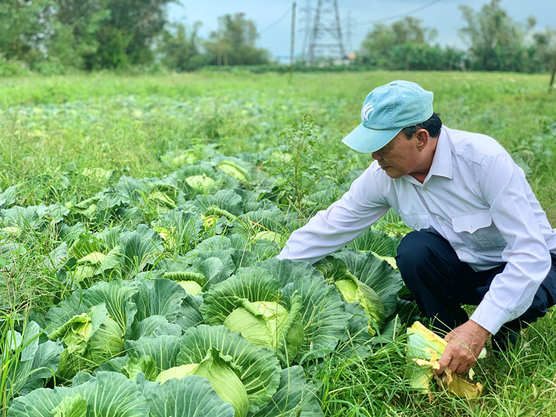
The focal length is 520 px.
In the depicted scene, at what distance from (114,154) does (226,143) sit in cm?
137

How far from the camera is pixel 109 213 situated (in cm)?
331

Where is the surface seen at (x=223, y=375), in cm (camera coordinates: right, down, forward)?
(-18, 55, 172)

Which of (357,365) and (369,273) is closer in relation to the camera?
(357,365)

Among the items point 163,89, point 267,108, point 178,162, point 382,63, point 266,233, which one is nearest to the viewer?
point 266,233

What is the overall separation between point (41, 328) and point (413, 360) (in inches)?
59.8

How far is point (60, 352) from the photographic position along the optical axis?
187 cm

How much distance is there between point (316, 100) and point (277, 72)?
93.4 ft

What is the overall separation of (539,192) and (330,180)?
1.91 metres

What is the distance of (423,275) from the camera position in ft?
7.46

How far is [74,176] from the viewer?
12.9ft

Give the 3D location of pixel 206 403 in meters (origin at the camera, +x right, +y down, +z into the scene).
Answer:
(-0.21, 0.59, 1.56)

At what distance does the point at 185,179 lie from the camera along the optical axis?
12.5 ft

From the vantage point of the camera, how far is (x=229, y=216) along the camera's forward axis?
10.4 ft

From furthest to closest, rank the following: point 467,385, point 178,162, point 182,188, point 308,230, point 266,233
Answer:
point 178,162
point 182,188
point 266,233
point 308,230
point 467,385

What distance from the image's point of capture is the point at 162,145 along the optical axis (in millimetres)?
5547

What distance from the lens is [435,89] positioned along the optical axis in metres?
13.5

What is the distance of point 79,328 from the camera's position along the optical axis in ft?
6.64

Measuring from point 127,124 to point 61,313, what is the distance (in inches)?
165

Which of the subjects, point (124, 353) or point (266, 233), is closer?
point (124, 353)

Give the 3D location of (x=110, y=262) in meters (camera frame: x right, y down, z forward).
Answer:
(-0.81, 0.26, 2.52)

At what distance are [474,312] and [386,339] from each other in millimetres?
379
